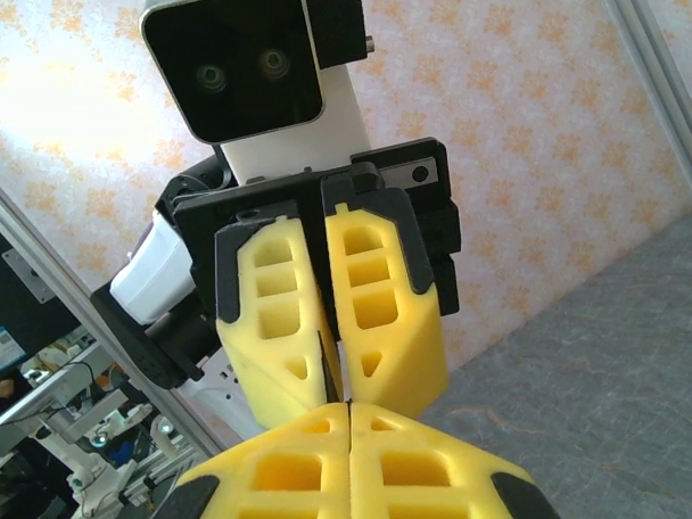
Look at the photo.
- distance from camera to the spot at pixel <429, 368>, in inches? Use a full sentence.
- From where the picture was taken, the spot at pixel <429, 368> is about 4.3in away.
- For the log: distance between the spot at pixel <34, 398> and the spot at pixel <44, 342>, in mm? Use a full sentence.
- Taking depth into account, the spot at pixel <34, 398> and the spot at pixel <44, 342> are 111mm apart.
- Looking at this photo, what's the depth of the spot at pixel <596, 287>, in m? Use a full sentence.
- The spot at pixel <596, 287> is at a depth of 0.754m.
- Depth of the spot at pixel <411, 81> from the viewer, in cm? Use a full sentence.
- The spot at pixel <411, 81> has a depth from the camera of 72.9cm.
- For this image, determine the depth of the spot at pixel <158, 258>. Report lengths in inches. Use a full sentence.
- The spot at pixel <158, 258> appears at a camera distance of 15.3in.
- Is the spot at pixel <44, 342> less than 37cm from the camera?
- No.
